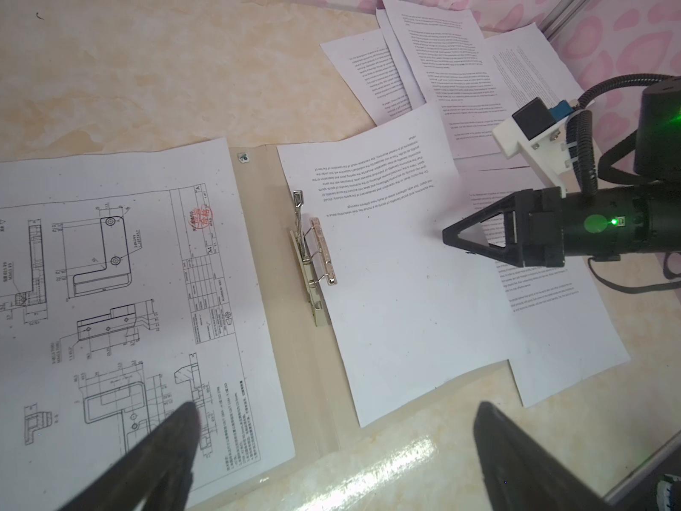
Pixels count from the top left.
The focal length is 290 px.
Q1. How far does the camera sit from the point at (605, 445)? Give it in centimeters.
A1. Approximately 36.8 cm

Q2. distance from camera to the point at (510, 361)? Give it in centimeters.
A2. Approximately 35.8 cm

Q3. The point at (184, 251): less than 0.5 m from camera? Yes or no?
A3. Yes

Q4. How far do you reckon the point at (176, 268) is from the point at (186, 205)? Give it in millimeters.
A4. Approximately 62 mm

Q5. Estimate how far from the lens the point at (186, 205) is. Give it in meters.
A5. Approximately 0.287 m

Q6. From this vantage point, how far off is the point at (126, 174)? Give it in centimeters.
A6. Approximately 27.8 cm

